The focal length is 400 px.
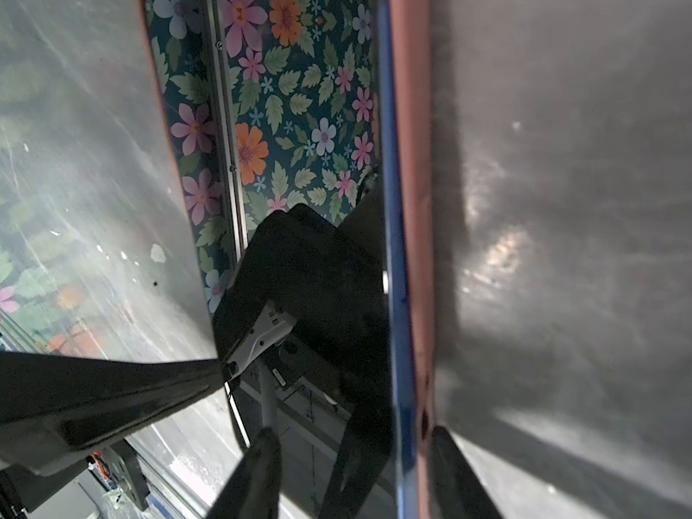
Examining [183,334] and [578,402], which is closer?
[578,402]

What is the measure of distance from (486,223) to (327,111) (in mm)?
41

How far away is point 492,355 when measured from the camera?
0.088 metres

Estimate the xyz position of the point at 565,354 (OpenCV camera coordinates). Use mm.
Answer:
(42, 16, 77)

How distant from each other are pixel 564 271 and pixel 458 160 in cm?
2.6

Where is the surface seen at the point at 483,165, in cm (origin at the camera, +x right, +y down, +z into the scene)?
(2.5, -1.6, 7.0)

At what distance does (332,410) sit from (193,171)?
7.0cm

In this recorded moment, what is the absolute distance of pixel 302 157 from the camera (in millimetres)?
96

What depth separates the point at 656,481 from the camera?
0.078 m

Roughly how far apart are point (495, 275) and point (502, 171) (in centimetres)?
2.0

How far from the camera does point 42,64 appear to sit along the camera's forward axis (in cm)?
16.1

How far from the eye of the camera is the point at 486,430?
0.099 metres

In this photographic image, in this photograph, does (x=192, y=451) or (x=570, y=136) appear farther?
(x=192, y=451)

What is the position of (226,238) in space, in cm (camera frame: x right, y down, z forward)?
(-3.5, -0.6, 11.9)

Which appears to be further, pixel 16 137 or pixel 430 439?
pixel 16 137

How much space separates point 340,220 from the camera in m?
0.095

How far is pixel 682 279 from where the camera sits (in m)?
0.060

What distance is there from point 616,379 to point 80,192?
0.221 metres

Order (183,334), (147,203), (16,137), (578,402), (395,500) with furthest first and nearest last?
(16,137) → (183,334) → (147,203) → (395,500) → (578,402)

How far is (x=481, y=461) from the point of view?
10.4 centimetres

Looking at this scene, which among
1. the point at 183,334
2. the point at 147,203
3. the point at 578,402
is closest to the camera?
the point at 578,402

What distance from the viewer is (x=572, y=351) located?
7.6 centimetres

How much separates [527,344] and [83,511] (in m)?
0.764
